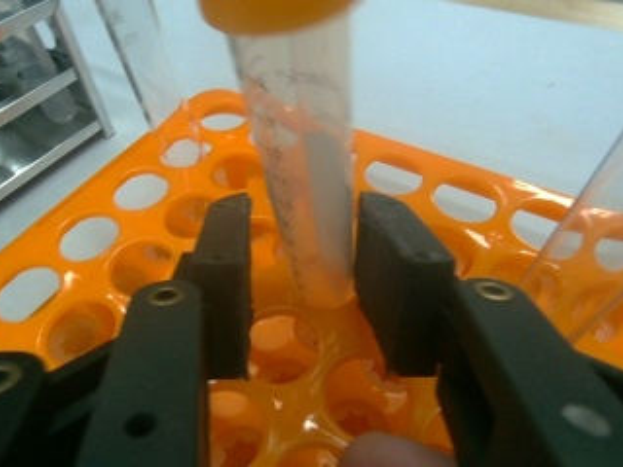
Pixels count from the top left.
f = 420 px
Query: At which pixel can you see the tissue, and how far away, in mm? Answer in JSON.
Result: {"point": null, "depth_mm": null}
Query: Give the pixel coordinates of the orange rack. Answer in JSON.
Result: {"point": [57, 263]}
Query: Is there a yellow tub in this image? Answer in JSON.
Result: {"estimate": false}
